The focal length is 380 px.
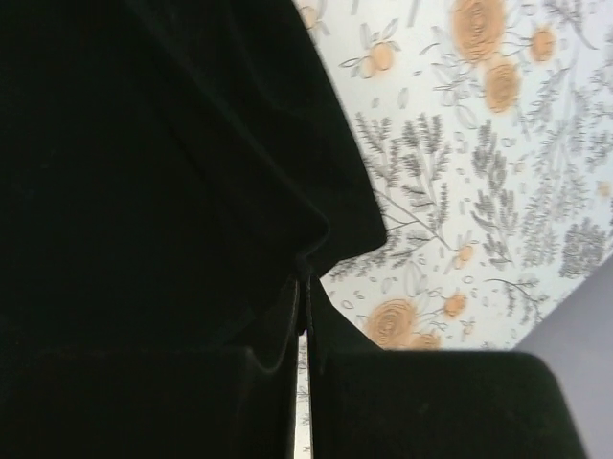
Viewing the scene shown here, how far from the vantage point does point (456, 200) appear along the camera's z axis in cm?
23.2

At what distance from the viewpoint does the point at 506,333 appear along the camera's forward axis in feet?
0.977

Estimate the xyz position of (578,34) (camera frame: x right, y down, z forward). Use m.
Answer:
(0.173, -0.127, 0.237)

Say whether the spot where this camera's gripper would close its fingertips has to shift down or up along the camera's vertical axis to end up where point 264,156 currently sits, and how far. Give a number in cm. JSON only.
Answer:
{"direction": "up", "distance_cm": 5.3}

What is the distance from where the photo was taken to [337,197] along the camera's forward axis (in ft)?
0.591

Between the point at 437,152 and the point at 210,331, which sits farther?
the point at 437,152

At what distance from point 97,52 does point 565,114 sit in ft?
0.916

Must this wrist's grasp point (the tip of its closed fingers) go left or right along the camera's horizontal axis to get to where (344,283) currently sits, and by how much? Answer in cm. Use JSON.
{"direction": "right", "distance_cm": 2.3}

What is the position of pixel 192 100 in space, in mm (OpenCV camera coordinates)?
(-45, -52, 146)

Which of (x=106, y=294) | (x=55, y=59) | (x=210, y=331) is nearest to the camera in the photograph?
(x=55, y=59)

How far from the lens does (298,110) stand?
16.4 centimetres

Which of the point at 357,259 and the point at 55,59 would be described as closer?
the point at 55,59

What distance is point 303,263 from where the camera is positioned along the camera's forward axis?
0.173 meters

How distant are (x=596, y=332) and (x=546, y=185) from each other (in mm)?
165

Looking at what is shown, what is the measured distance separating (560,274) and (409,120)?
0.212m

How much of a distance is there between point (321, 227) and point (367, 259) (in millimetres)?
52

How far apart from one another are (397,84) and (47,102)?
0.152 meters

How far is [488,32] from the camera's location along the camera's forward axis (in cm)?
20.6

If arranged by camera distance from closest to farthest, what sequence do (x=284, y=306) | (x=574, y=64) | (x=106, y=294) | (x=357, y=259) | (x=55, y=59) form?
(x=284, y=306)
(x=55, y=59)
(x=106, y=294)
(x=357, y=259)
(x=574, y=64)

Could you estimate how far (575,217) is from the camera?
0.294 m

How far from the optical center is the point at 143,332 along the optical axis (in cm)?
16.6

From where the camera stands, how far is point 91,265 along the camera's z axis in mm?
151

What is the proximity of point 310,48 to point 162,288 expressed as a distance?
0.400 ft

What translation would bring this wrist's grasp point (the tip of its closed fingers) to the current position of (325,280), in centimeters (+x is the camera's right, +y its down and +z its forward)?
(1.1, 0.7, 5.7)

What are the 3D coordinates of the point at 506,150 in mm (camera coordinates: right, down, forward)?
(127, -53, 239)

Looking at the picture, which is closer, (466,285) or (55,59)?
(55,59)

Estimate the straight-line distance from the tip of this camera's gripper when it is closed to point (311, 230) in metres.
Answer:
0.031
